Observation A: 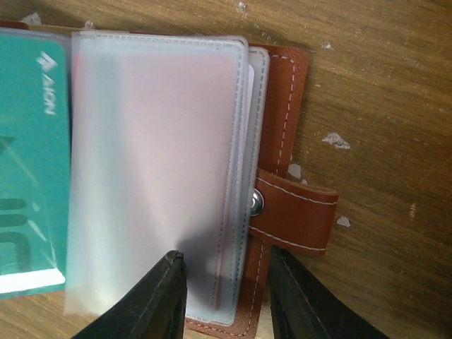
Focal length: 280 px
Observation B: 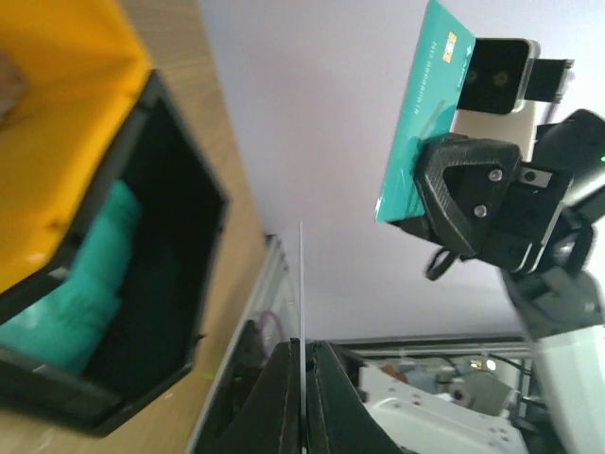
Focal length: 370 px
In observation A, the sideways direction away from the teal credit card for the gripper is right.
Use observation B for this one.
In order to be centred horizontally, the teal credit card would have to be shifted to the left.
